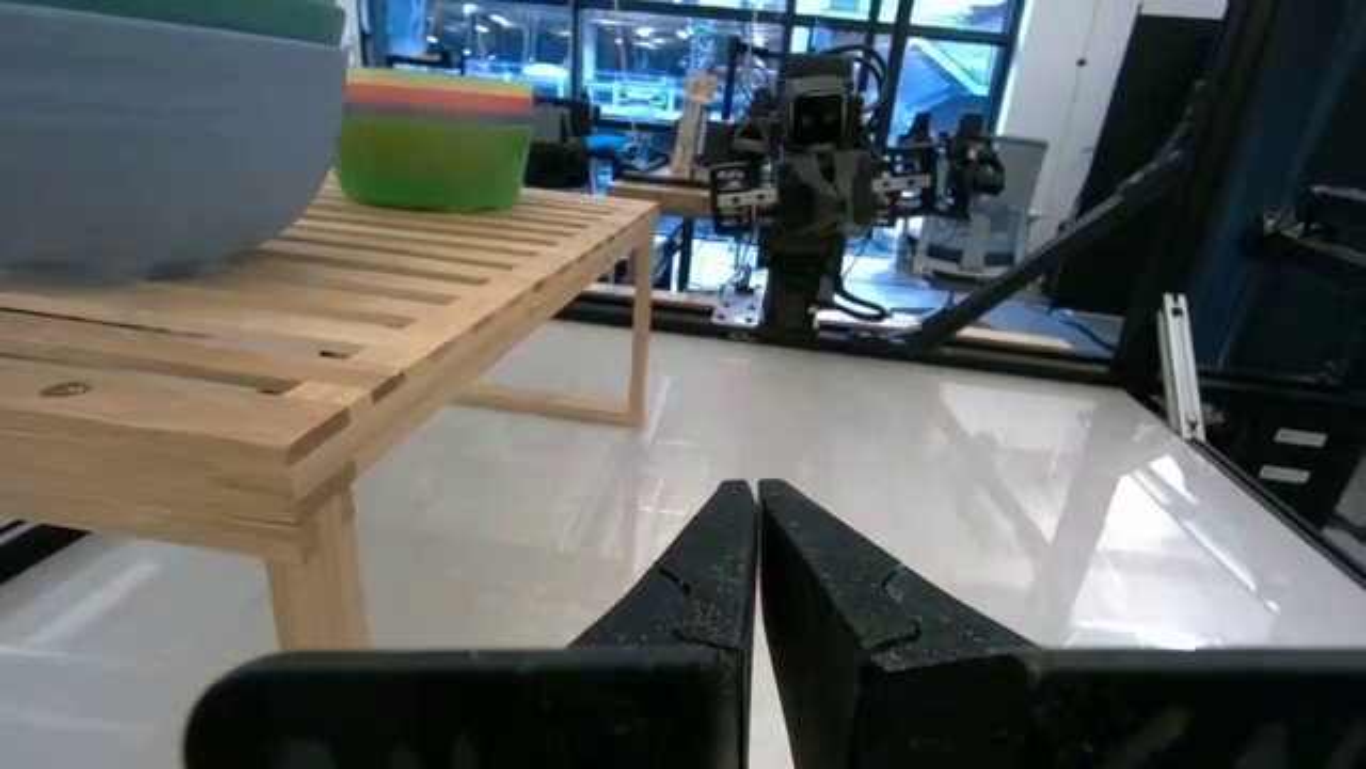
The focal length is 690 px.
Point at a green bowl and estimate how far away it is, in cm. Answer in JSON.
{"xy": [419, 161], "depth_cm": 36.6}
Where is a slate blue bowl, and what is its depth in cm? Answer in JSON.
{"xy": [173, 120], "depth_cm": 18.8}
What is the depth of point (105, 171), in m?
0.186
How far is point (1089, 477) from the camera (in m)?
0.567
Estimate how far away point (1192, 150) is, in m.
0.678
